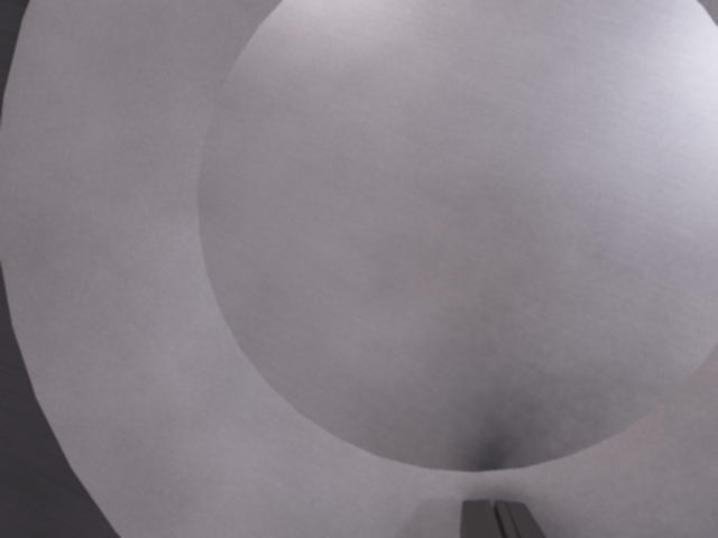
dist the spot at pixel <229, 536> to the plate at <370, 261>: 78mm
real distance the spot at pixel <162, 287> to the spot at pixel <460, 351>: 82mm
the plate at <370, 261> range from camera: 121mm
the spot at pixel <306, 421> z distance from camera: 126mm
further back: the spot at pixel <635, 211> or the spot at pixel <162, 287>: The spot at pixel <162, 287>
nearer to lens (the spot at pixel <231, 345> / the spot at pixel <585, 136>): The spot at pixel <585, 136>
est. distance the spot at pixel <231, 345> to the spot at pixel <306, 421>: 29mm
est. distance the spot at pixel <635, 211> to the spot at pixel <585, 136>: 21mm
